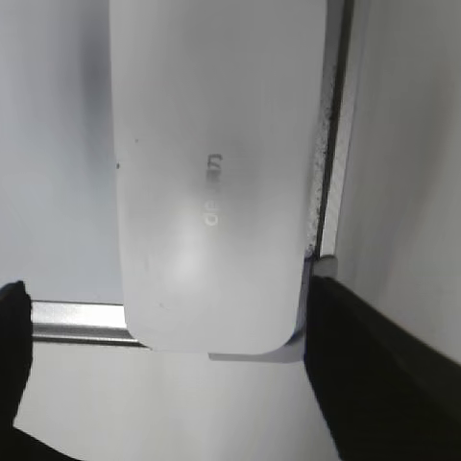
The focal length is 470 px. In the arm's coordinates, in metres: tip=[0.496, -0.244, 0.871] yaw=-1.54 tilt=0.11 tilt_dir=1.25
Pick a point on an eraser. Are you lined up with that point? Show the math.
Eraser: at (212, 172)
Going straight down, the gripper lands at: (178, 226)
Offset right in the picture ≈ 0.012 m
Offset up in the picture ≈ 0.021 m
Picture right, in the arm's axes = (cos(yaw), sin(yaw)) = (cos(-1.54), sin(-1.54)) = (0.031, -1.000)
Picture up, in the arm's axes = (-sin(yaw), cos(yaw)) = (1.000, 0.031)
Move = offset right × picture right + offset up × picture up = 0.012 × (0.031, -1.000) + 0.021 × (1.000, 0.031) = (0.021, -0.011) m
New position = tip + move = (0.496, -0.244) + (0.021, -0.011) = (0.517, -0.255) m
Distance to move = √(0.021² + (-0.011)²) = 0.024 m
Lined up (within 0.02 m)? 0.024 ≥ 0.02, so no
